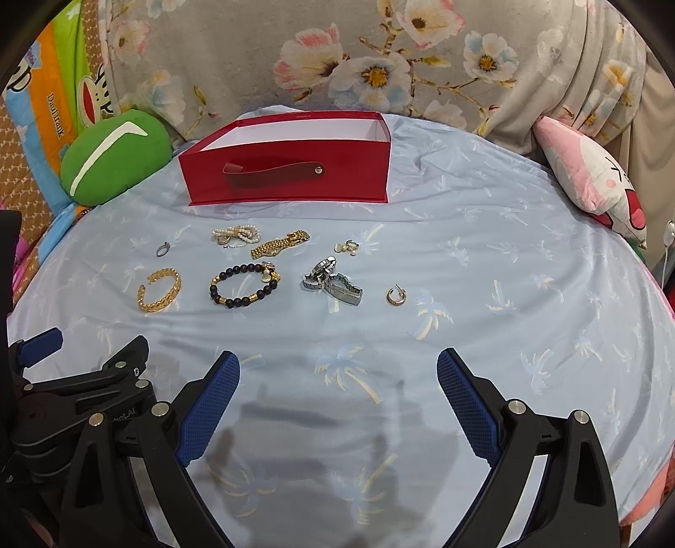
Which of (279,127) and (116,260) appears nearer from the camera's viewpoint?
(116,260)

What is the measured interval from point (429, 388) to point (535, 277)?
0.688 ft

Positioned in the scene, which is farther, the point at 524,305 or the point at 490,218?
the point at 490,218

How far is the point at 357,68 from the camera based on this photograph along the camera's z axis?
490 millimetres

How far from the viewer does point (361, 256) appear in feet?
0.919

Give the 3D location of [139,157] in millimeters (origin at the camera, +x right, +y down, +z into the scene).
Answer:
(-534, -335, 485)

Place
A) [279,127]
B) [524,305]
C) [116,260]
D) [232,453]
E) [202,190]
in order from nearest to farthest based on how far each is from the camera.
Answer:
1. [232,453]
2. [524,305]
3. [116,260]
4. [202,190]
5. [279,127]

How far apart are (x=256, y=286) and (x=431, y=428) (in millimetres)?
200

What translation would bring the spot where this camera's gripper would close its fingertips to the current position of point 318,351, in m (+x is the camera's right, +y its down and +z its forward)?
(-0.017, 0.017, 0.071)

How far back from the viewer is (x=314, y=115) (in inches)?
18.56

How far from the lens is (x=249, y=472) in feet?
0.433

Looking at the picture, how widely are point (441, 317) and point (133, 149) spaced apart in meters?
0.791

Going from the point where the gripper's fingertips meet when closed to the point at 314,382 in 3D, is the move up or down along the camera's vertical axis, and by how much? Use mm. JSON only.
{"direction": "down", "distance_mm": 37}

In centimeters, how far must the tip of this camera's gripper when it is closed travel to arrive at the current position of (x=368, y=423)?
6.9

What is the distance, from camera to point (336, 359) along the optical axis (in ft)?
0.640

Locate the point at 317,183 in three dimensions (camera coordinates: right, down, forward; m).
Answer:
(-0.030, -0.139, 0.347)

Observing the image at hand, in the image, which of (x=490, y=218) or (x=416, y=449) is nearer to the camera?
(x=416, y=449)

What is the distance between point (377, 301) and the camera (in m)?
0.237

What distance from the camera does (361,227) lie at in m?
0.313

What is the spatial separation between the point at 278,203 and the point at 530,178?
1.958ft

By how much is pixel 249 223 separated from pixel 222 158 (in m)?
0.116

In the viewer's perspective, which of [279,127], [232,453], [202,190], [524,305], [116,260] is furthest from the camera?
[279,127]

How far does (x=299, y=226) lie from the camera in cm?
31.7

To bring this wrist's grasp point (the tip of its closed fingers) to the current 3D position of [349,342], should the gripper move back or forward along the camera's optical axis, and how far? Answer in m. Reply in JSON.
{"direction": "forward", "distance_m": 0.077}

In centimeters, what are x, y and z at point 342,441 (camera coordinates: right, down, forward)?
(0.2, 10.5, 15.1)

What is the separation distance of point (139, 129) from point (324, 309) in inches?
29.53

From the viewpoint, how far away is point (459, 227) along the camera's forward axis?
321mm
